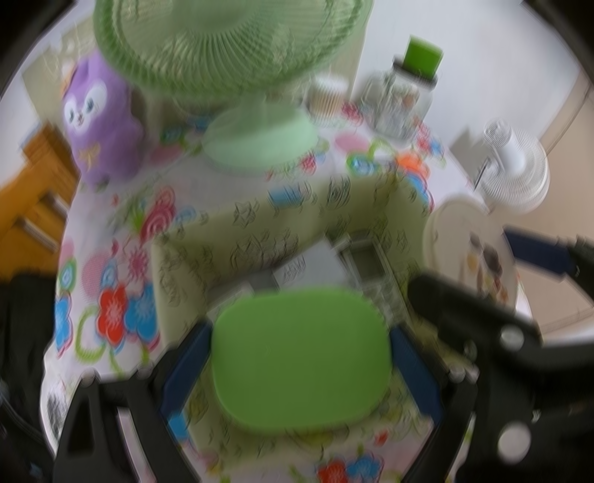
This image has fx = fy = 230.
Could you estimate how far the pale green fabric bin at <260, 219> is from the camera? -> 14.4 cm
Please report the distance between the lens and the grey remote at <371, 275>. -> 19.9 cm
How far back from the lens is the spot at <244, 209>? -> 13.5 cm
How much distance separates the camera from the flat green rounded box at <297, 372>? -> 9.7 cm
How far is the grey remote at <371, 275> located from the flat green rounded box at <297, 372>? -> 12.8 cm
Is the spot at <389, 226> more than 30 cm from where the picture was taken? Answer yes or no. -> No
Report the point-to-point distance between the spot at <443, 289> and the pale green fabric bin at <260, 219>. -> 11.4 cm
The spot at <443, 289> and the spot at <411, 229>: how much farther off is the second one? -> 10.3 cm
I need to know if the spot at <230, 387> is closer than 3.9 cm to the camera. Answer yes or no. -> No
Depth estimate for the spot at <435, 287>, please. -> 6.7 cm
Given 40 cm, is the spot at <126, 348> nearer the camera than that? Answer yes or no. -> Yes
